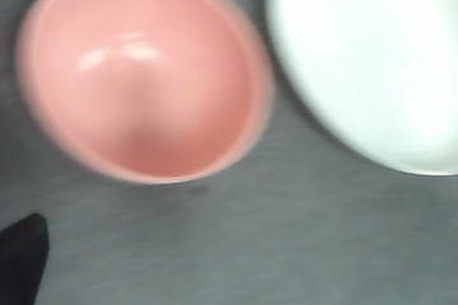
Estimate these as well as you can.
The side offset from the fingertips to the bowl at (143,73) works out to 0.071 metres to the left.
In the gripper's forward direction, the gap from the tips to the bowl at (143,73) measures 0.212 metres.
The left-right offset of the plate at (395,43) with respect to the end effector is 0.097 metres to the right.
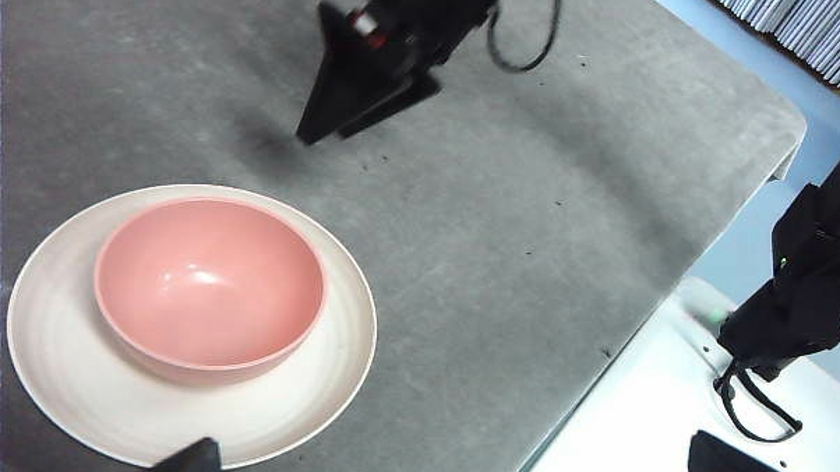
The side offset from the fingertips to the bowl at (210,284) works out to 0.161 metres to the left.
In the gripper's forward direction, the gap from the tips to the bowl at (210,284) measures 0.284 metres.
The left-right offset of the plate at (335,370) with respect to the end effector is 0.078 metres to the left.
